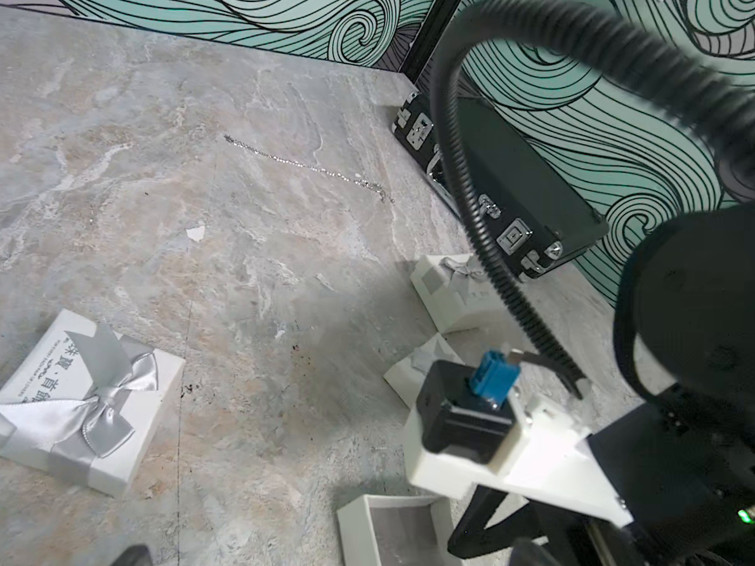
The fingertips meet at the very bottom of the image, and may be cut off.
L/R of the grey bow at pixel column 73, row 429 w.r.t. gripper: Left
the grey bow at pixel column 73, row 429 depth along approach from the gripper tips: 10.2 centimeters
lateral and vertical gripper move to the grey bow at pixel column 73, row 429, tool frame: Left by 12.7 centimeters / down by 5.5 centimeters
